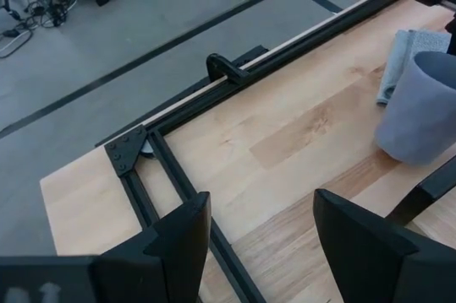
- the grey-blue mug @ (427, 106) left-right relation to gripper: right
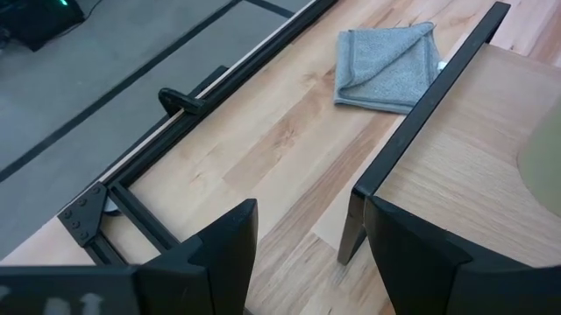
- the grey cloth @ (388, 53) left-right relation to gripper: right
